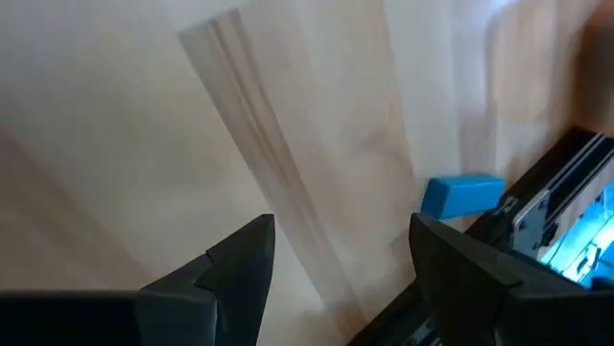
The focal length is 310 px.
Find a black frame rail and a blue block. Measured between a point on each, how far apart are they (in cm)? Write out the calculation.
Black frame rail: pixel (578, 157), depth ~ 28.3 cm
Blue block: pixel (465, 195), depth ~ 20.5 cm
Gap across the image ~ 14.7 cm
Depth gap = 28.3 - 20.5 = 7.8 cm
Straight-line distance = sqrt(gap across the image**2 + depth gap**2) = sqrt(14.7**2 + 7.8**2) = 16.6 cm
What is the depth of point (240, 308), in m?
0.071
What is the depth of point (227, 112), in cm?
11.4
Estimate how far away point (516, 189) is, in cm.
26.7
